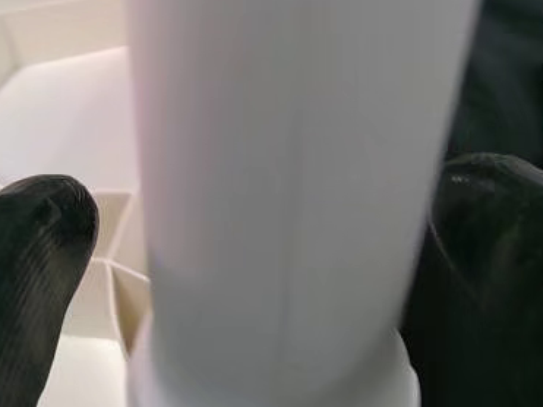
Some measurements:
How far is the spot at pixel (469,271) from where the picture was taken?
(A) 3.0 centimetres
(B) 1.8 centimetres
(C) 8.8 centimetres
(D) 5.2 centimetres
-> C
Determine whether the spot at pixel (166,372) is located at a distance greater than 4 centimetres from the camera.
(A) Yes
(B) No
-> A
what depth is the spot at pixel (148,384) at
(A) 13.7 centimetres
(B) 9.1 centimetres
-> B
How far into the scene is the spot at pixel (227,375), counting from the camera?
(A) 4.7 centimetres
(B) 7.9 centimetres
(C) 2.8 centimetres
-> B
Estimate the true distance between the spot at pixel (166,372) and the spot at pixel (530,167).
(A) 6.0 centimetres
(B) 2.3 centimetres
(C) 3.8 centimetres
(D) 9.6 centimetres
-> A
How far does the camera sit from the spot at pixel (530,167)?
(A) 5.0 centimetres
(B) 9.0 centimetres
(C) 2.8 centimetres
(D) 1.5 centimetres
-> B
What distance is there between the spot at pixel (191,309) and the spot at pixel (151,333)?
(A) 1.5 centimetres
(B) 5.3 centimetres
(C) 2.8 centimetres
-> A
Say the depth of the spot at pixel (191,309).
(A) 10.8 centimetres
(B) 7.5 centimetres
-> B
